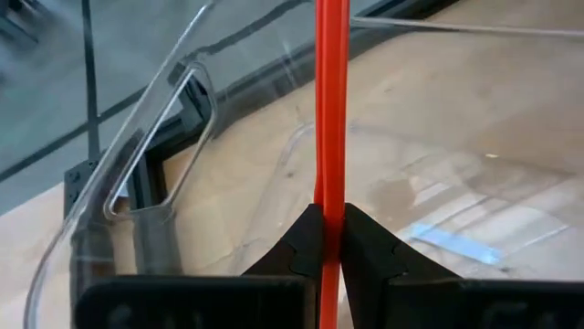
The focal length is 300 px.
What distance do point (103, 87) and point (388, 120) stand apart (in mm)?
1786

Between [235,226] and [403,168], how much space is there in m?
0.120

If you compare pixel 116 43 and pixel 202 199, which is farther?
pixel 116 43

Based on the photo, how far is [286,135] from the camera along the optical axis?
0.226m

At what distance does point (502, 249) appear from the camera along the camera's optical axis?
0.158 metres

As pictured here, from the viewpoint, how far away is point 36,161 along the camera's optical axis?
1.490 m

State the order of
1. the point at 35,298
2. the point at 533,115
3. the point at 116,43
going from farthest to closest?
the point at 116,43, the point at 35,298, the point at 533,115

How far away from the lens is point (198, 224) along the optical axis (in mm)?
216

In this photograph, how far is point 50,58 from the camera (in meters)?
1.831

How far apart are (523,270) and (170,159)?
250 mm

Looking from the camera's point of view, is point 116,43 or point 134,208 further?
point 116,43

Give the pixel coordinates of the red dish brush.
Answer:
(332,100)

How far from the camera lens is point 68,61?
1.767 meters

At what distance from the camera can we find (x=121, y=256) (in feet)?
0.742

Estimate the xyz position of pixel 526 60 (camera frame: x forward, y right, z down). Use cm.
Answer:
(19.8, 15.7, -7.3)

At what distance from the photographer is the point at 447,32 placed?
0.224 meters

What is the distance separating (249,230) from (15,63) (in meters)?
2.610

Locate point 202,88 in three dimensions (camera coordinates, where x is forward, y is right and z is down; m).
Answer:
(0.257, -0.081, -0.070)
